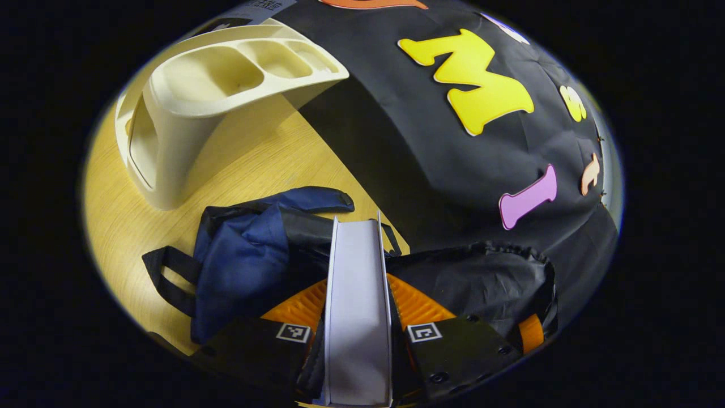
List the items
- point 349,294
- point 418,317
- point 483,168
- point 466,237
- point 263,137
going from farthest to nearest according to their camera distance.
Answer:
point 466,237 > point 483,168 > point 263,137 > point 349,294 > point 418,317

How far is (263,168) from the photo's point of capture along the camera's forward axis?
0.248 meters

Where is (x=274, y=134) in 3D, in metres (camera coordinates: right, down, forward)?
(-0.165, -0.157, 0.289)

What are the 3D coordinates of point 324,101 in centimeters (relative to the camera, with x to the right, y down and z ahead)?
(-9.0, -29.0, 36.0)

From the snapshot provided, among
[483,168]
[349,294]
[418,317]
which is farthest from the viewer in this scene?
[483,168]

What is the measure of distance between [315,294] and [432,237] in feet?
1.840

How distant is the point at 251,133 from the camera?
0.531 ft

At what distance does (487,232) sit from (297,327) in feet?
2.065

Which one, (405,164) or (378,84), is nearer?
(378,84)

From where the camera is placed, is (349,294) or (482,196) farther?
(482,196)

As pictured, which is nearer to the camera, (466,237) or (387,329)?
(387,329)

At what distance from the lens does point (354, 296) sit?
0.354ft

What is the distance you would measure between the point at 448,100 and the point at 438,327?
1.569ft

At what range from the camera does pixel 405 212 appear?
22.01 inches

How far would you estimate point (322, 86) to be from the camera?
0.177 metres

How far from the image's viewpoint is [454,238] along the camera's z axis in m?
0.563

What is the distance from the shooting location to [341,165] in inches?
18.38

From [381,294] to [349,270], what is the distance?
3.2 centimetres

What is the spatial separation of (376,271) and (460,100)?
463 millimetres

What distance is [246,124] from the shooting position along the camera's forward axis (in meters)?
0.127

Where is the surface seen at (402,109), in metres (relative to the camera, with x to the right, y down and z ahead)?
(0.096, -0.258, 0.356)

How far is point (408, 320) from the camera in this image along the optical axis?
82 millimetres

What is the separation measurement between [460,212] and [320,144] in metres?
0.455
